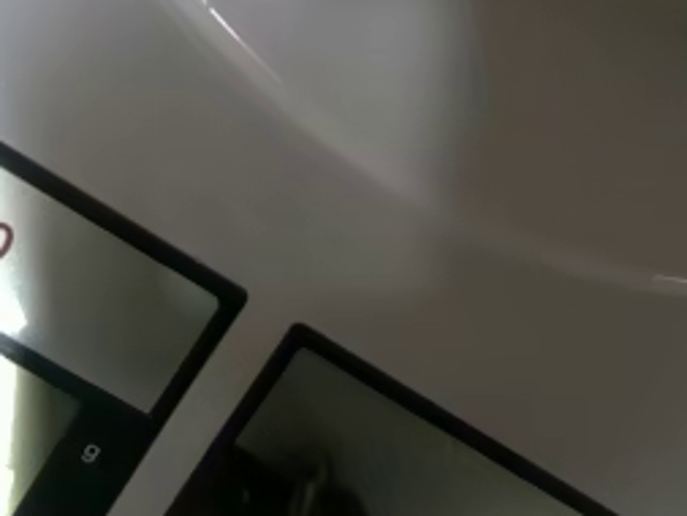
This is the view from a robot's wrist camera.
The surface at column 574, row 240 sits 8.4 cm from the camera.
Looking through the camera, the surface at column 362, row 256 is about 9.1 cm away.
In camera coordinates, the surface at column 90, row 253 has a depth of 8.7 cm.
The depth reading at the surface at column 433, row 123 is 8.1 cm.
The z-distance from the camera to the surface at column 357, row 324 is 9.2 cm.
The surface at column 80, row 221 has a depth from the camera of 8.7 cm.
